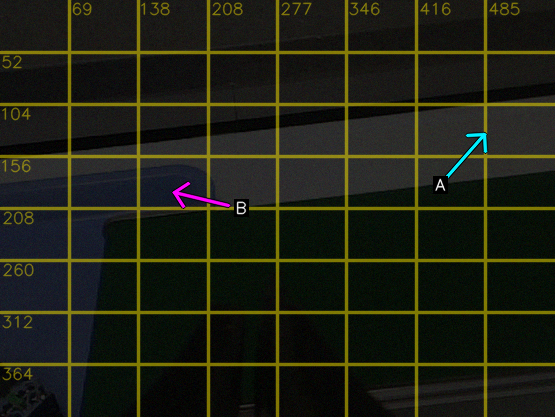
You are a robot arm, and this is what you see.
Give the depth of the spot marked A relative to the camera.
59.0 cm
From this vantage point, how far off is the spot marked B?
53.6 cm
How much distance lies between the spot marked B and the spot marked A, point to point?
29.0 cm
